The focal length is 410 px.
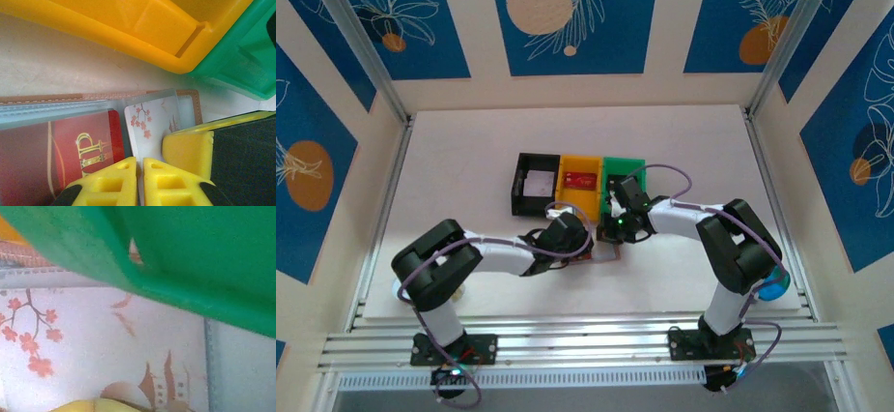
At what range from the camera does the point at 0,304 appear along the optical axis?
3.77 inches

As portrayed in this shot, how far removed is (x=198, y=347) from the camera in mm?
82

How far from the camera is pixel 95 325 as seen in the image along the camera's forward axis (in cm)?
8.9

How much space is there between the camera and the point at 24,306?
9.4 cm

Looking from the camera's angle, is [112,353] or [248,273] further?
[112,353]

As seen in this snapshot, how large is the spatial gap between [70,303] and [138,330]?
16 millimetres

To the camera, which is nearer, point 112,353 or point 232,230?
point 232,230

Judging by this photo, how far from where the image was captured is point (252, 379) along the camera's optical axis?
0.080 meters

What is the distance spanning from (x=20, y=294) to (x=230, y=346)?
48 millimetres

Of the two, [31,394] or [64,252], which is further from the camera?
[31,394]

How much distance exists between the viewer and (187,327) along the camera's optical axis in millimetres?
82

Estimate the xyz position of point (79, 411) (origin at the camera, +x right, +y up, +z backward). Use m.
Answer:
(-0.012, -0.021, -0.084)

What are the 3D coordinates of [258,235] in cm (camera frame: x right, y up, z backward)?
(0.9, 0.6, -3.2)

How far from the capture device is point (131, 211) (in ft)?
0.117

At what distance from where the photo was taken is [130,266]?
43 millimetres

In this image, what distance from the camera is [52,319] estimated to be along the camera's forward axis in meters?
0.092

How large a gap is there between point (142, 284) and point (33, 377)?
0.201 feet

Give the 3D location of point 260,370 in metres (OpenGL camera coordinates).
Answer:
(0.022, -0.011, -0.079)
